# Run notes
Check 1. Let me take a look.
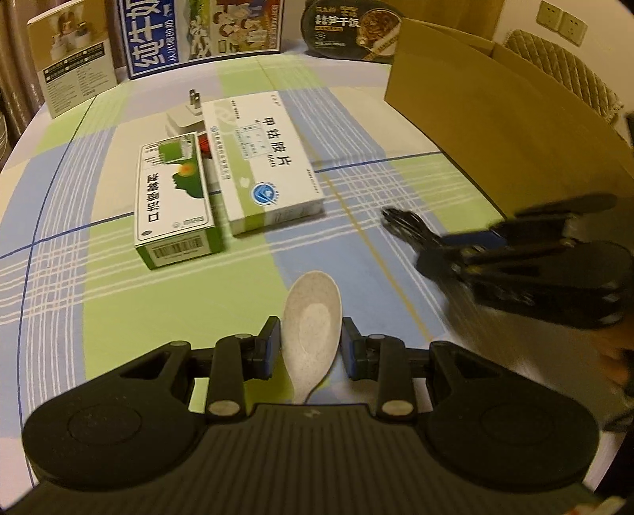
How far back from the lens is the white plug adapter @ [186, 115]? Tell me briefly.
9.9 inches.
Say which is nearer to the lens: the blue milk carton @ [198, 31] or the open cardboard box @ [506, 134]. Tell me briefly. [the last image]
That's the open cardboard box.
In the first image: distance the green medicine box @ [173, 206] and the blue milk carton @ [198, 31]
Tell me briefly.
Looks like 15.2 inches.
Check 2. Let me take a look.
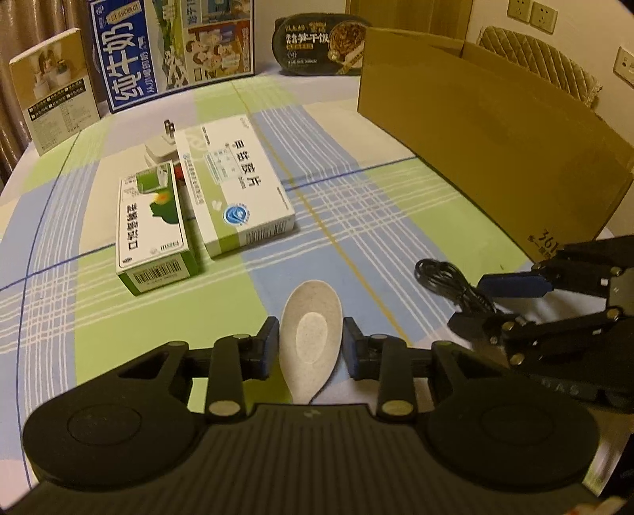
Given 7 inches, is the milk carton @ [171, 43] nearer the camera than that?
no
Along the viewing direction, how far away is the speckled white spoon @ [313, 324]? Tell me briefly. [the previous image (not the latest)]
That's 6.0 inches.
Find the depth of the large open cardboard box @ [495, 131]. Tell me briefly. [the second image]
Around 8.2 inches.
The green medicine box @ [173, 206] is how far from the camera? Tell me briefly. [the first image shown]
Maybe 7.2 inches.
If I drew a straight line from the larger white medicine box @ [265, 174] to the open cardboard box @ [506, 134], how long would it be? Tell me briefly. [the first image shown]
It's about 8.7 inches.
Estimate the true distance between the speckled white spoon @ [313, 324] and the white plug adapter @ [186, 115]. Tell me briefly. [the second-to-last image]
The distance is about 9.3 inches.
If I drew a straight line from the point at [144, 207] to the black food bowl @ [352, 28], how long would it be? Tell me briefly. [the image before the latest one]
I get 18.9 inches.
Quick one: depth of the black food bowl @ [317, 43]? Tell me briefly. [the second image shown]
Roughly 17.4 inches from the viewpoint.
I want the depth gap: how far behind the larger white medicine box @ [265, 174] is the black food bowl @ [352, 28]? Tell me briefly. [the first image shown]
Estimated 8.3 inches.
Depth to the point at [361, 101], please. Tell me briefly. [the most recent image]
Close to 14.4 inches.
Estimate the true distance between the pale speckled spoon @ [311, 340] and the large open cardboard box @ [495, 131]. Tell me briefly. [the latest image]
My estimate is 9.0 inches.
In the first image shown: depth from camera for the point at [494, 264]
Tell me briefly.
About 5.4 inches.
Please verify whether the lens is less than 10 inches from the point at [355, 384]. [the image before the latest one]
yes
